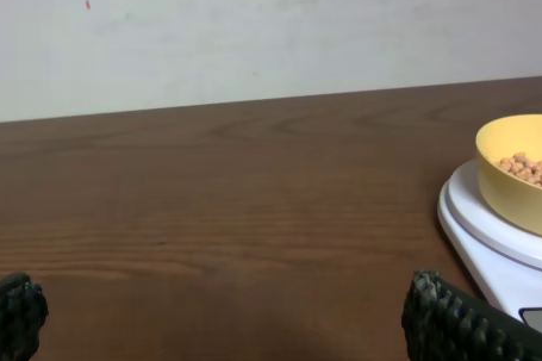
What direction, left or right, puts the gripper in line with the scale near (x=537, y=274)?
Right.
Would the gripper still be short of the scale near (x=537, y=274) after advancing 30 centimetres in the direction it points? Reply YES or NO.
NO.
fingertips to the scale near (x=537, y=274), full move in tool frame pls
Right by 20.8 centimetres; down by 10.8 centimetres; forward by 12.6 centimetres.
